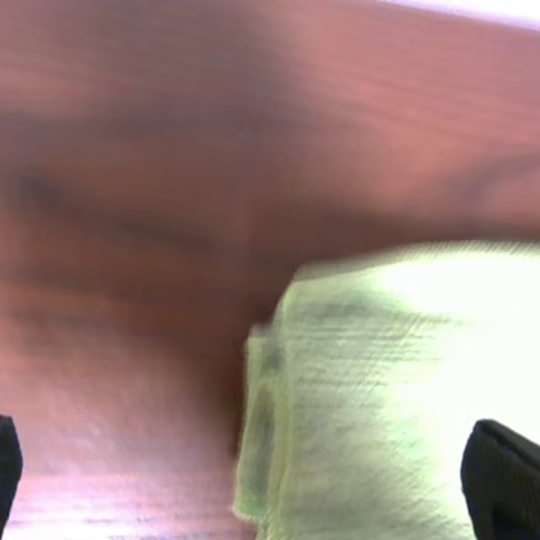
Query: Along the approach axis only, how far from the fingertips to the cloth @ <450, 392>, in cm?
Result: That'd be 6.8 cm.
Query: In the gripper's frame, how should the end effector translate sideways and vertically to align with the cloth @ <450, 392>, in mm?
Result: You'd move 78 mm to the right and 45 mm down.
